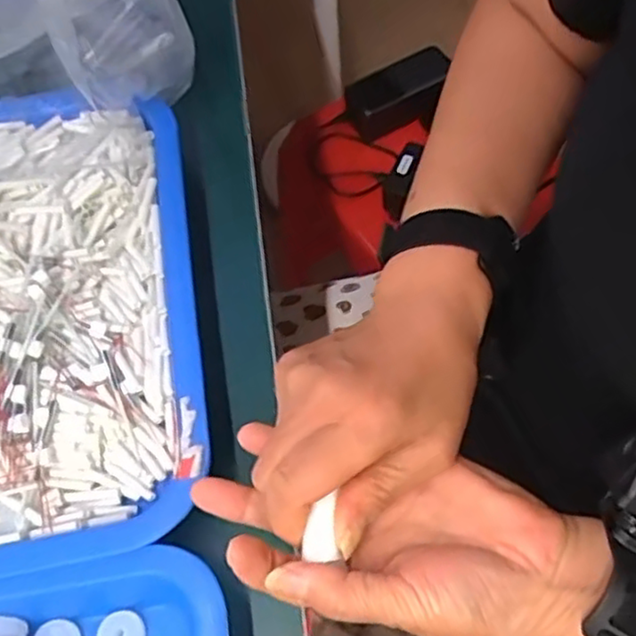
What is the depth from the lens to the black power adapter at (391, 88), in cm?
77.2
